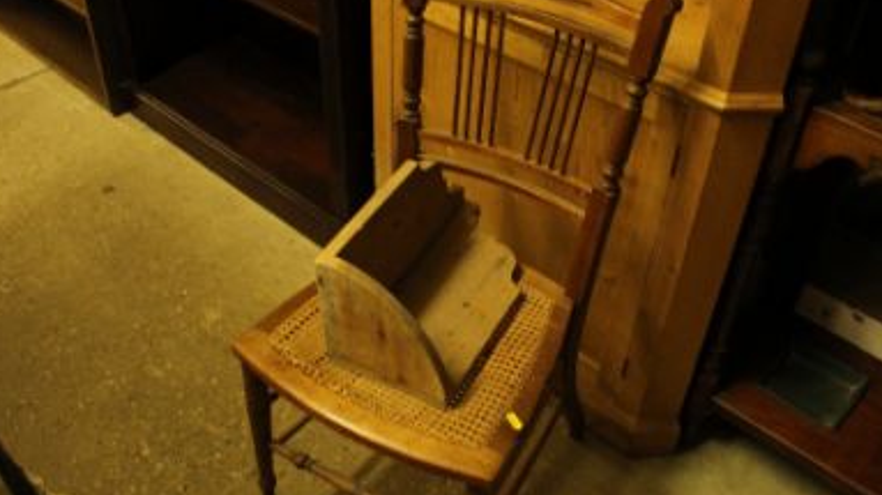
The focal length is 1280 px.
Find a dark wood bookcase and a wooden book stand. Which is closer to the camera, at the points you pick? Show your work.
Dark wood bookcase: pixel (203, 40), depth ≈ 276.4 cm
Wooden book stand: pixel (415, 286), depth ≈ 169.5 cm
Depths: 169.5 < 276.4
Answer: wooden book stand
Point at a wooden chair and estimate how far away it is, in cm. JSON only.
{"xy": [512, 164], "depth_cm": 170.0}
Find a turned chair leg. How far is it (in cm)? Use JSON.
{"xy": [263, 443], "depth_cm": 176.6}
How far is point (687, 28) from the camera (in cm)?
162.6
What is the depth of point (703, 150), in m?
1.620
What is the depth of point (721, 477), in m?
1.995
